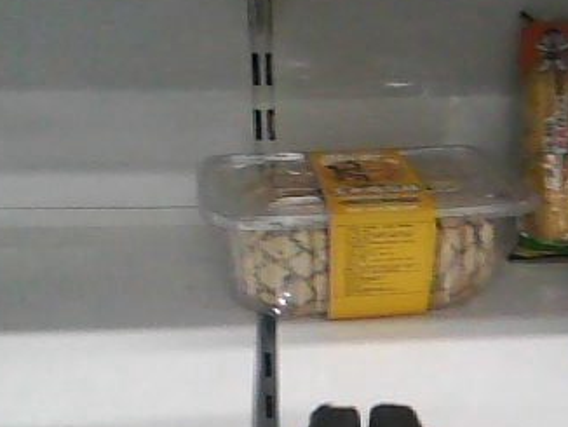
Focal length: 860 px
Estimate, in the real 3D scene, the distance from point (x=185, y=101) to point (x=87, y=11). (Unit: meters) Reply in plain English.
About 0.106 meters apart.
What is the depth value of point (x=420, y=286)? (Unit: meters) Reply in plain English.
That's 0.602 meters.
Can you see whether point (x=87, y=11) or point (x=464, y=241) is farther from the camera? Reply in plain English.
Point (x=87, y=11) is further away.
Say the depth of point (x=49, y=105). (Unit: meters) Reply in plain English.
Close to 0.772 meters.
